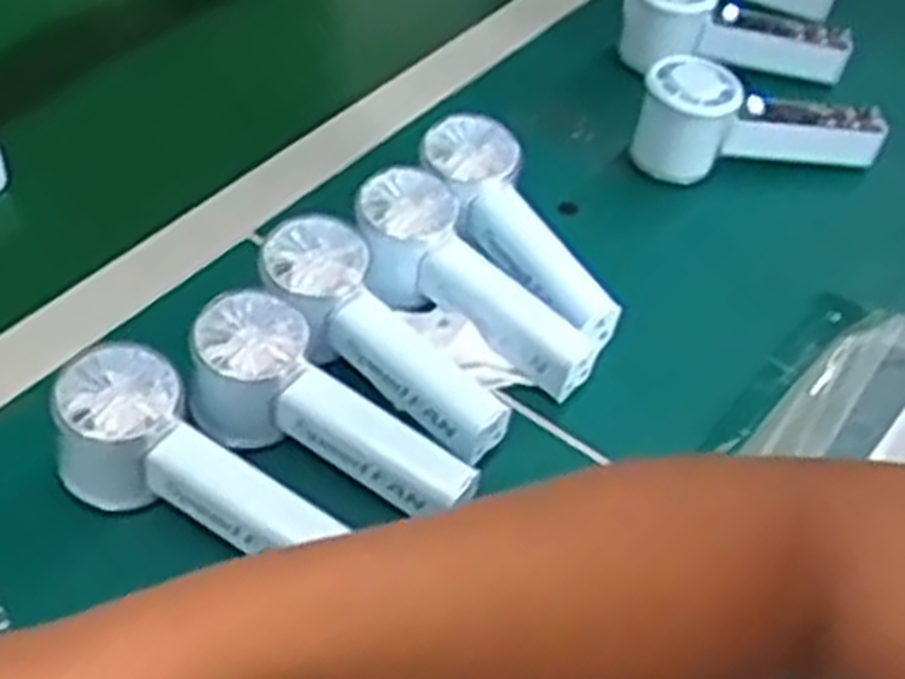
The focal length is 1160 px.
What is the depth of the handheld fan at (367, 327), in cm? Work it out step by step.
Edges: (276, 226), (479, 462)
Real span ≈ 15.5 cm
Apparent span = sqrt((479 - 276)^2 + (462 - 226)^2) = 311 px
Distance from the camera = focal length * real span / apparent span = 1160 * 15.5 / 311 = 57.8 cm
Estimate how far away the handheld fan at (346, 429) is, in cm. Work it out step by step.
Edges: (207, 305), (440, 511)
Real span ≈ 14.4 cm
Apparent span = sqrt((440 - 207)^2 + (511 - 305)^2) = 311 px
Distance from the camera = focal length * real span / apparent span = 1160 * 14.4 / 311 = 53.7 cm
